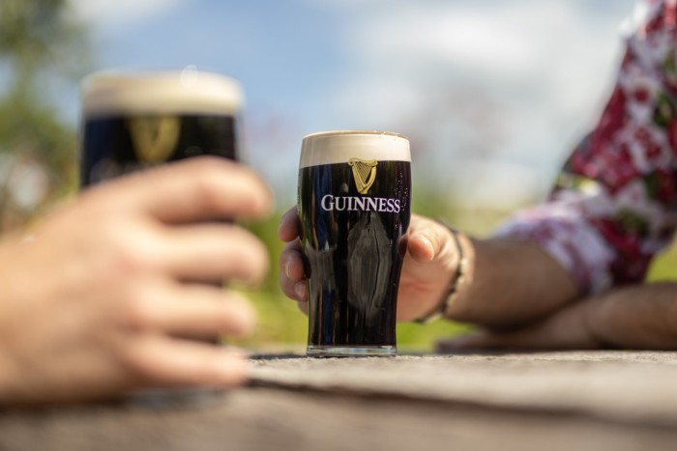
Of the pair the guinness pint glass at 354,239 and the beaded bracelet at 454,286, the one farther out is the beaded bracelet.
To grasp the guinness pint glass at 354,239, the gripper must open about 6.8 cm.
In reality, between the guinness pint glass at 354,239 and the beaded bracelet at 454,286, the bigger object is the guinness pint glass.
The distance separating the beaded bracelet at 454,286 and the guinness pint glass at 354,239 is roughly 20.9 cm.
